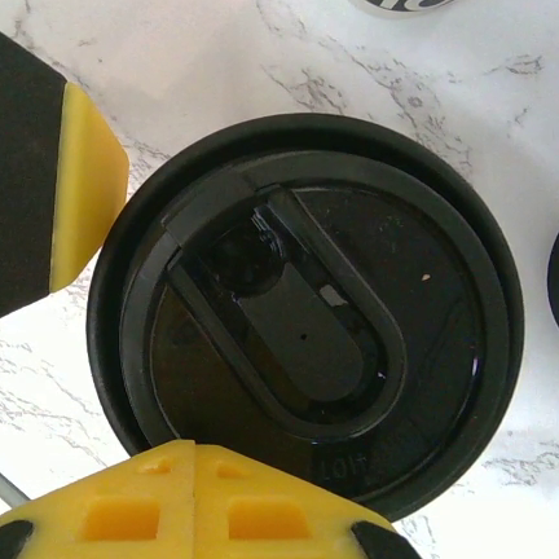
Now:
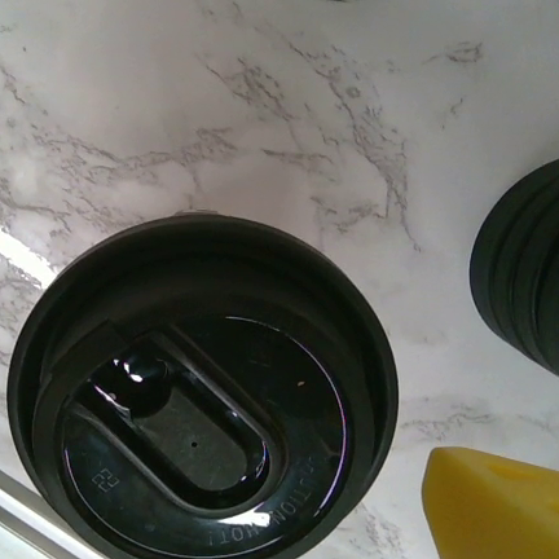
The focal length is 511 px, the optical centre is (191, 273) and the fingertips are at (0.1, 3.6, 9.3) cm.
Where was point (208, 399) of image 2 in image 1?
[323, 284]
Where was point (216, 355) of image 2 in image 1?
[334, 235]
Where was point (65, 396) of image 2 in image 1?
[175, 249]
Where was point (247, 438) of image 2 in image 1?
[364, 337]
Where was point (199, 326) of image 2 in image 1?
[320, 201]
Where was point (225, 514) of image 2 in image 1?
[332, 433]
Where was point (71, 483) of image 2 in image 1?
[155, 384]
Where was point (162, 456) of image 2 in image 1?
[265, 348]
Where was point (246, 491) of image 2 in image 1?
[358, 404]
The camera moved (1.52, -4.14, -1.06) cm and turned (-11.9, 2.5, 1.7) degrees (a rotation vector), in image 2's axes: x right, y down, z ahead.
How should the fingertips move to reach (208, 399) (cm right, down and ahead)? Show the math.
Same point in image 1: (323, 284)
Lens distortion: small
Corrected for the turn = (323, 284) rotated by (11.9, -2.5, -1.7) degrees = (300, 174)
Parallax in y = 174 − 399 = -225 px
Pixels from centre = 174 − 273 = -99 px
Depth = (focal length × move down − pixels from centre × move ahead) / parallax = (511 × (-4.14) − (-99) × (-1.06)) / (-225) = (-2115.54 − 104.94) / (-225) = -2220.48 / (-225) = 9.9 cm
Right of the camera = (x − centre x) × depth / focal length = (208 − 191) × 9.9 / 511 = 0.3 cm
Down from the camera = (y − centre y) × depth / focal length = (399 − 273) × 9.9 / 511 = 2.4 cm
From the fingertips = (right, down, depth) − fingertips = (0.3, 2.4, 9.9) − (0.1, 3.6, 9.3) = (0.2, -1.2, 0.6) cm
Is that point where the fingertips would close? maybe
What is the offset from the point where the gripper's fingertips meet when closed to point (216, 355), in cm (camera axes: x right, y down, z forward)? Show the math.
Same point in image 1: (334, 235)
Lens distortion: small
Corrected for the turn = (334, 235) rotated by (11.9, -2.5, -1.7) degrees = (312, 122)
Parallax in y = 122 − 355 = -233 px
Pixels from centre = 122 − 273 = -151 px
Depth = (focal length × move down − pixels from centre × move ahead) / parallax = (511 × (-4.14) − (-151) × (-1.06)) / (-233) = (-2115.54 − 160.06) / (-233) = -2275.6 / (-233) = 9.8 cm
Right of the camera = (x − centre x) × depth / focal length = (216 − 191) × 9.8 / 511 = 0.5 cm
Down from the camera = (y − centre y) × depth / focal length = (355 − 273) × 9.8 / 511 = 1.6 cm
From the fingertips = (right, down, depth) − fingertips = (0.5, 1.6, 9.8) − (0.1, 3.6, 9.3) = (0.4, -2.0, 0.5) cm
Is that point where the fingertips would close? maybe
